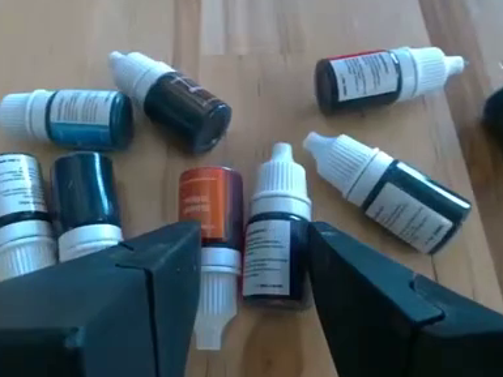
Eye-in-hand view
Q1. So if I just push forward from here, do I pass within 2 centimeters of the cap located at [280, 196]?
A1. Yes.

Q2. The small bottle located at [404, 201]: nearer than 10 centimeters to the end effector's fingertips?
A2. Yes.

